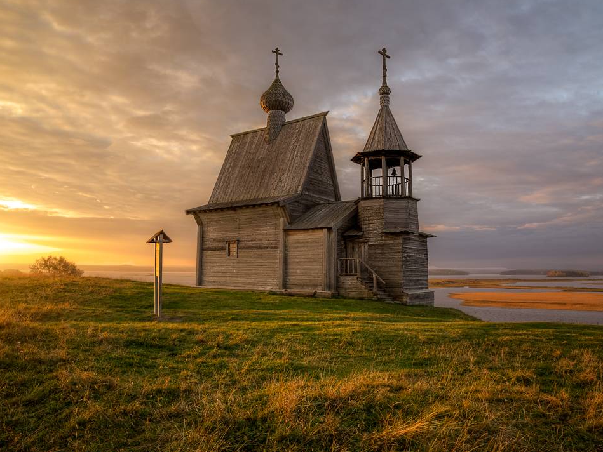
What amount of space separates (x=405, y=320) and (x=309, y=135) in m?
17.2

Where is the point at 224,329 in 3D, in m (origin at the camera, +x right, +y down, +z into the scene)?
(-2.22, 2.98, 11.56)

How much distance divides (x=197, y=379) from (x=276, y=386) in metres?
1.57

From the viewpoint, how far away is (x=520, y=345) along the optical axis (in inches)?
404

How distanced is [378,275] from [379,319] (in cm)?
841

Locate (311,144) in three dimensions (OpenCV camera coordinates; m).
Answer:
(0.67, -5.84, 28.64)

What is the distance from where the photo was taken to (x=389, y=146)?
82.0ft

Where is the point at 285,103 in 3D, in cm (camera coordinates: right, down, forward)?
(-129, -994, 3238)

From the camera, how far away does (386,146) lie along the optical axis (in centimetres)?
2501

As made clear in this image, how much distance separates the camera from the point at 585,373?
774 cm

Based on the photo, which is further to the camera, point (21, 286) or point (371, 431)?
point (21, 286)

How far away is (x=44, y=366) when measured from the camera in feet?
23.6

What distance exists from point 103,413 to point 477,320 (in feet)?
60.7

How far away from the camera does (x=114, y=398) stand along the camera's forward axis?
6025 millimetres

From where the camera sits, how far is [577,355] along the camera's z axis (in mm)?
9399

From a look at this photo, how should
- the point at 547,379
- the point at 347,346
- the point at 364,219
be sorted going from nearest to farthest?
the point at 547,379 < the point at 347,346 < the point at 364,219

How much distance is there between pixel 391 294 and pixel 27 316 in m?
17.7

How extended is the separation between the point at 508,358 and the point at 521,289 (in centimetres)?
4507

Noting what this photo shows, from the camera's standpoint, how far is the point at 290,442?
5003mm

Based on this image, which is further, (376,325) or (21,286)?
(21,286)

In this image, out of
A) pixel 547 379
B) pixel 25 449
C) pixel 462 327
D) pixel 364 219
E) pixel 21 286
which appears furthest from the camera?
pixel 364 219

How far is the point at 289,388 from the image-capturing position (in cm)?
626

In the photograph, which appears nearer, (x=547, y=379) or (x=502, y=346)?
(x=547, y=379)
